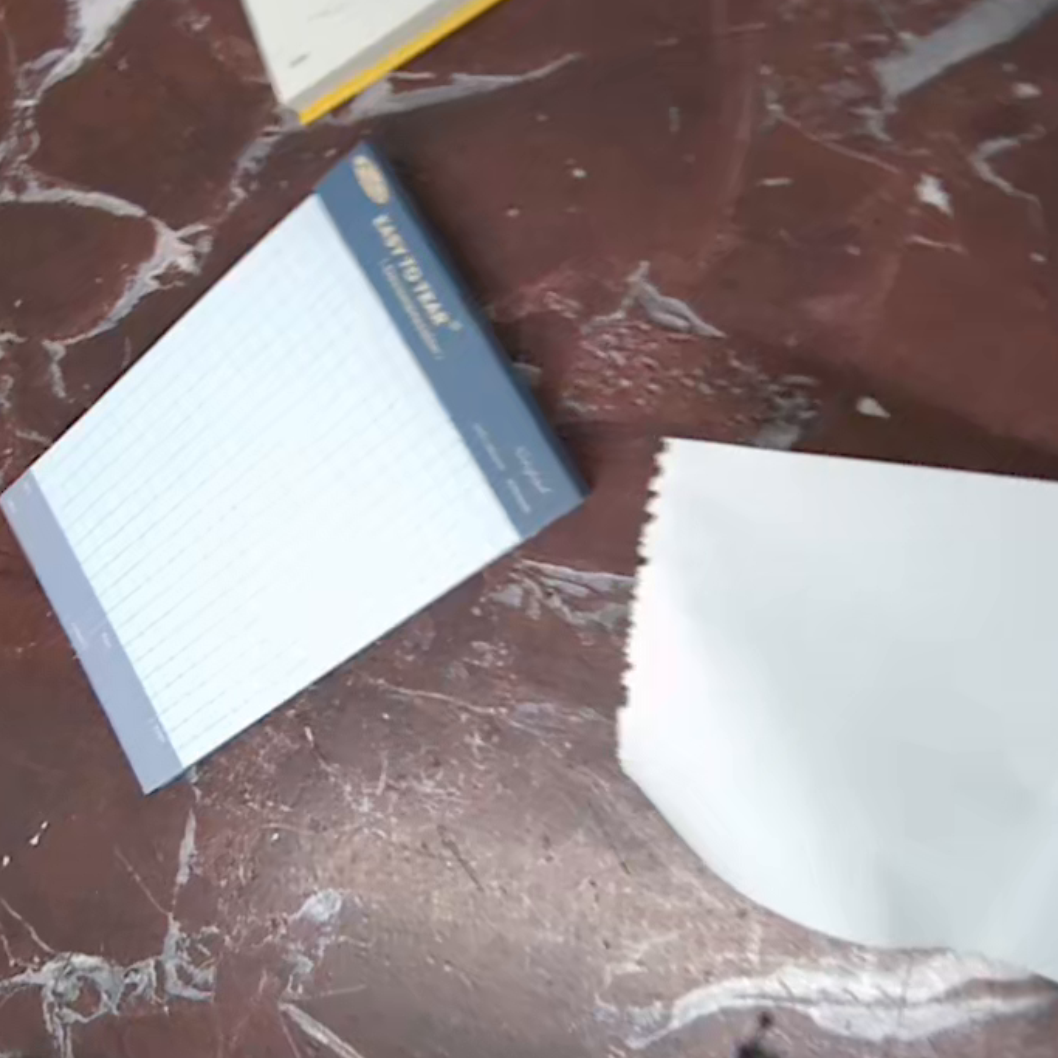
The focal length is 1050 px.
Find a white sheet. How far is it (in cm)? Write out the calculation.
Location: (981, 699)
Opposite edges: (920, 946), (1022, 480)
Size in the image = √((1022 − 920)² + (946 − 480)²) = 477 px
Physical size ≈ 8.8 cm
Distance = focal length × physical size ÷ size in the image = 1050 × 8.8 ÷ 477 = 19.4 cm
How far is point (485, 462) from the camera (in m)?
0.23
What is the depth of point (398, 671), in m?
0.27
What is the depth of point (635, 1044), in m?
0.25
